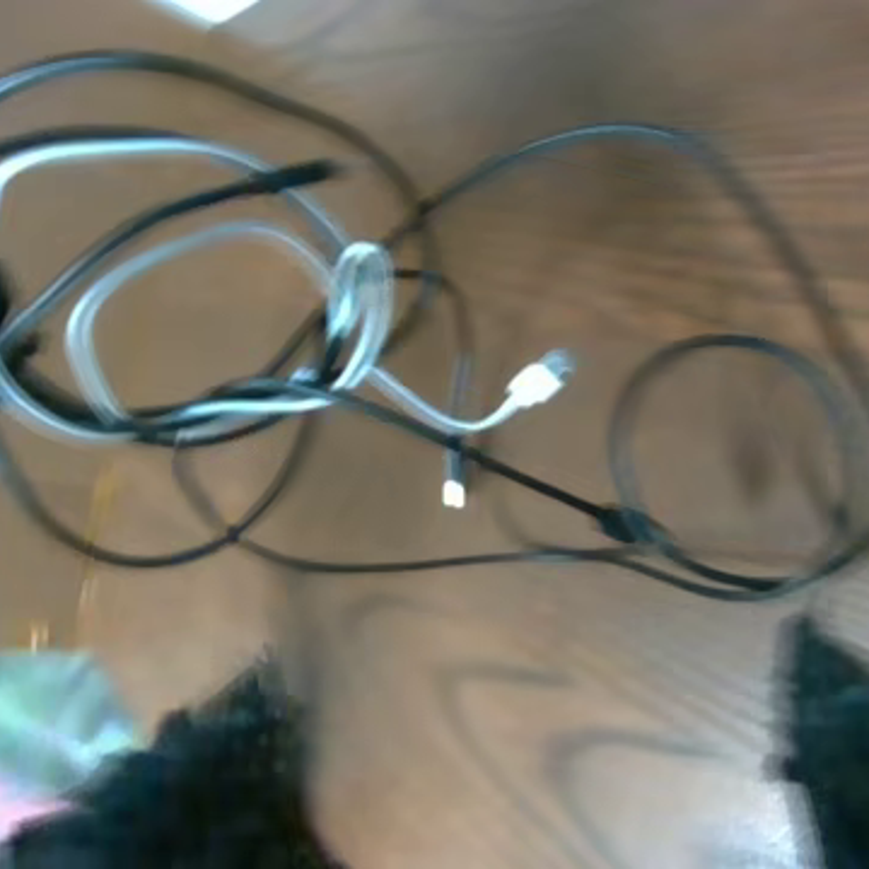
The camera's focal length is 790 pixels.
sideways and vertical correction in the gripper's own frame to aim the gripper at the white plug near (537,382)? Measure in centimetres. Right 1.2 centimeters, down 8.7 centimeters
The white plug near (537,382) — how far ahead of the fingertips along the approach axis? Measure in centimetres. 33.9 centimeters
